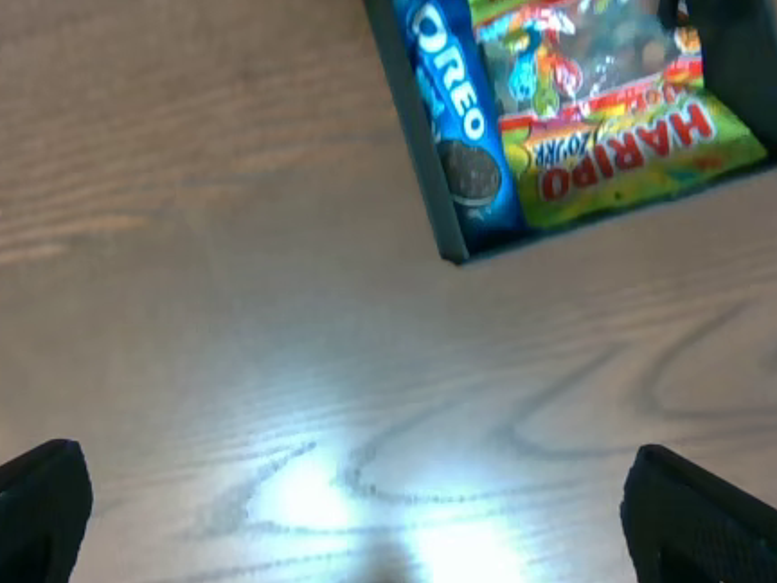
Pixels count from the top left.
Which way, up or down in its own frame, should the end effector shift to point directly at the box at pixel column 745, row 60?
The gripper should go up.
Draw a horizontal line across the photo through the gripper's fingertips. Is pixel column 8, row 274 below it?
No.
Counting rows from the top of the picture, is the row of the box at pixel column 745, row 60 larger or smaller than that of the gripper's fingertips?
The row number is smaller for the box at pixel column 745, row 60.
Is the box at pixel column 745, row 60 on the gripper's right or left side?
The answer is right.
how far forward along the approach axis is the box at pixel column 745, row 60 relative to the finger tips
27.6 centimetres.
